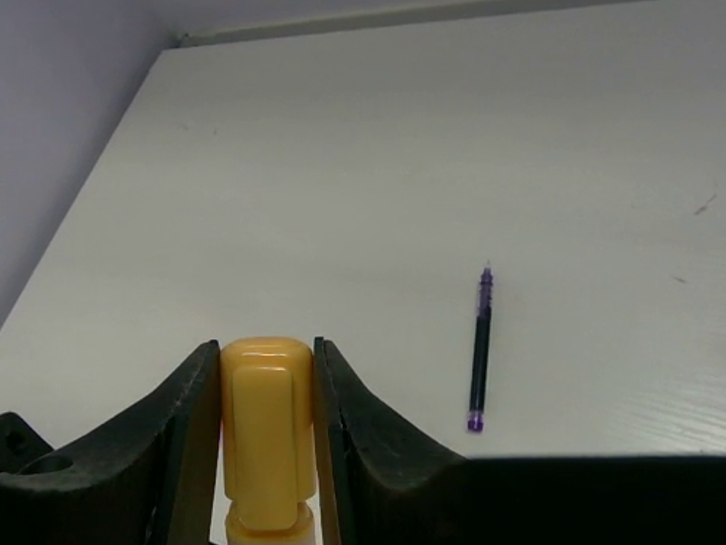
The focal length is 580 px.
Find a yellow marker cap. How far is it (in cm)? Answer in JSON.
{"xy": [264, 372], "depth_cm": 13.5}
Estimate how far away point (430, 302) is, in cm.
42.1
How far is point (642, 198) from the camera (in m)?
0.381
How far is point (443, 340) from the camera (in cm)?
40.2
